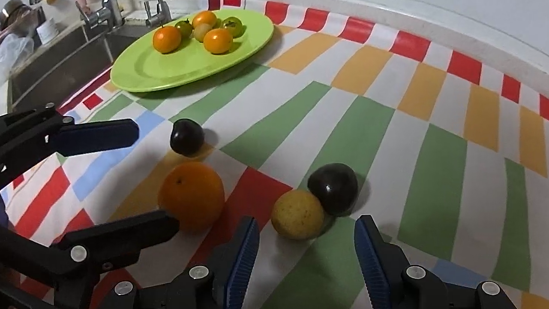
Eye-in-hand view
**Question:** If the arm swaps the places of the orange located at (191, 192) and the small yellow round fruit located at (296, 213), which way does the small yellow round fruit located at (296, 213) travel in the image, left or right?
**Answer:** Left

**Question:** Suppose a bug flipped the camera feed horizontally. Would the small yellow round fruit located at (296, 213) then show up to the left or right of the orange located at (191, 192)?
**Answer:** Left

